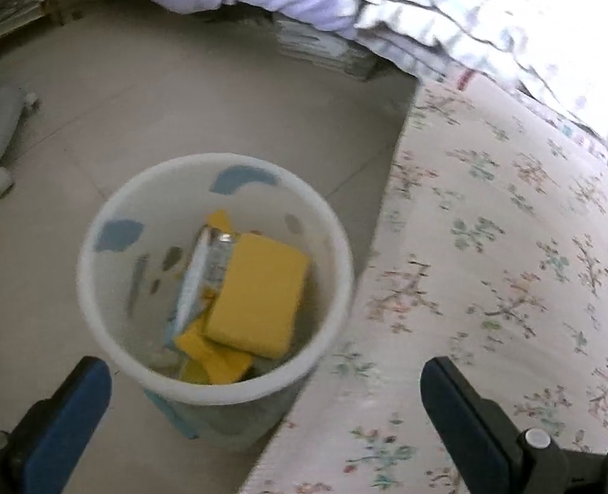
<question>Straight-line distance, the spot at pixel <78, 319> to the spot at pixel <104, 130>? Answer in centimetres.</question>
<answer>45.4 cm.</answer>
<question>Estimate depth: the spot at pixel <273, 174>. Answer in centimetres.</question>
<answer>28.7 cm.</answer>
<question>Which is further off, the spot at pixel <104, 130> or the spot at pixel <153, 58>?</question>
<answer>The spot at pixel <153, 58>.</answer>
<question>How much distance lies between the spot at pixel <273, 174> and the spot at pixel <8, 95>, point to point? Answer in centimetres.</question>
<answer>83.7 cm.</answer>
<question>Say how far the spot at pixel <36, 336> is from the spot at pixel <49, 114>. Answer in centimetres.</question>
<answer>60.6 cm.</answer>
<question>Which of the spot at pixel <49, 114> and the spot at pixel <8, 95> is the camera farther from?</question>
<answer>The spot at pixel <49, 114>.</answer>
<question>Camera-to-spot at pixel <78, 319> range? Answer in centimetres.</question>
<answer>50.1 cm.</answer>
